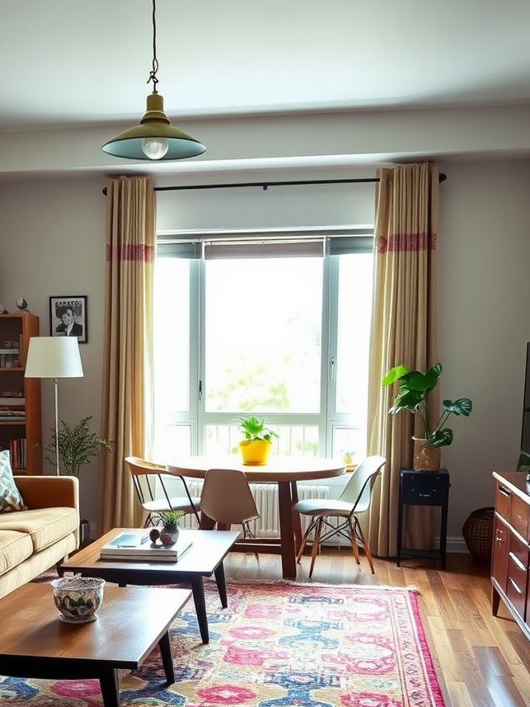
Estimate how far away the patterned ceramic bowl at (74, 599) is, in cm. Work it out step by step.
Endpoints: (51, 584), (105, 584)
True span ≈ 19.4 cm
Span in the image = 105 − 51 = 54 px
Focal length ≈ 860 px
Distance from the camera = focal length × true span / span in the image = 860 × 19.4 / 54 = 309.0 cm
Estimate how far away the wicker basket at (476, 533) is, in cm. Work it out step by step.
Endpoints: (480, 508), (477, 565)
True span ≈ 38.2 cm
Span in the image = √((480 − 477)² + (565 − 508)²) = 57 px
Distance from the camera = focal length × true span / span in the image = 860 × 38.2 / 57 = 576.4 cm
